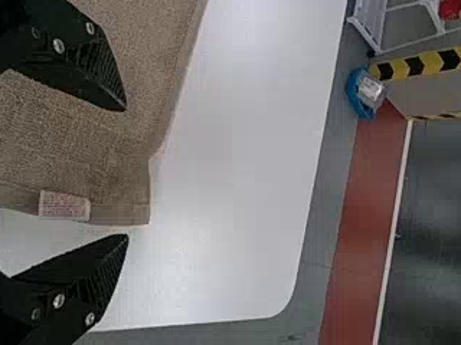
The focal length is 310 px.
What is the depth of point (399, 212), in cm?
272.1
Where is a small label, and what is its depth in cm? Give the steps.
Pixel: (64, 206)
Edge pixels: (38, 202), (90, 209)
Apparent size = √((90 − 38)² + (209 − 202)²) = 52 px
True size ≈ 3.2 cm
Depth = focal length × true size / apparent size = 310 × 3.2 / 52 = 19.1 cm
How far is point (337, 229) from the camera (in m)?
2.019
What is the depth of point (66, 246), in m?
0.226
